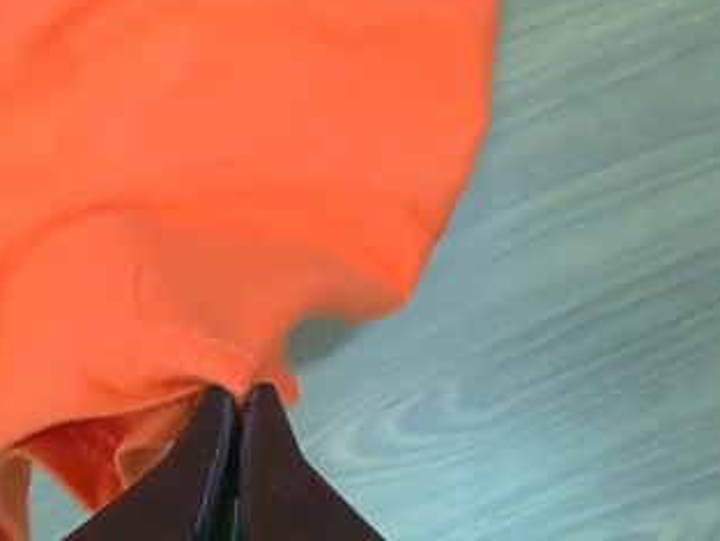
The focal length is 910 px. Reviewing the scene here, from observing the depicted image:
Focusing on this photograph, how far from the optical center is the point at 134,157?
317 millimetres

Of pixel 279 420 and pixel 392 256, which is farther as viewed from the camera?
pixel 392 256

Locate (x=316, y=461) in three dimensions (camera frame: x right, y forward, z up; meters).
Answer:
(-0.016, 0.326, -0.069)

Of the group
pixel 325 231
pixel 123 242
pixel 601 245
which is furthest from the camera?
pixel 601 245

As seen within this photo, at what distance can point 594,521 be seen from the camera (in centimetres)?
34.1

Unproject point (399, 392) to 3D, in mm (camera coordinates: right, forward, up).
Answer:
(14, 333, -45)

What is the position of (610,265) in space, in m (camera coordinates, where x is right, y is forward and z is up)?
(0.094, 0.351, 0.002)

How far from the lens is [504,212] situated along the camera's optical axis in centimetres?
34.6

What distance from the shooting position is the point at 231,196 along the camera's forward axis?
32.0 cm

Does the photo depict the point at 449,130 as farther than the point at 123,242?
Yes

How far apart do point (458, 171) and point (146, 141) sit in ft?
0.373

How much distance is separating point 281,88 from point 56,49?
8.4cm

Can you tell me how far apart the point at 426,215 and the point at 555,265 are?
0.180ft

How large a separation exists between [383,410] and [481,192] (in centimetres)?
9.0

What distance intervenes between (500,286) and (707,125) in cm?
10.4

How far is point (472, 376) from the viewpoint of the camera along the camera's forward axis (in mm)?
338

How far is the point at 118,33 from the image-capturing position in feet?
1.071

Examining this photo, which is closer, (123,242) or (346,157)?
(123,242)

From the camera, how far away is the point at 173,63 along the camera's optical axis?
32.6cm

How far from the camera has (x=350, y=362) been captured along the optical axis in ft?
1.088

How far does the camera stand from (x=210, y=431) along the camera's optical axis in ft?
0.398

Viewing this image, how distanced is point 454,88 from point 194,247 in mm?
115

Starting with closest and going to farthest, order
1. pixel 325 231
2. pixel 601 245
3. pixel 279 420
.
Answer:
1. pixel 279 420
2. pixel 325 231
3. pixel 601 245
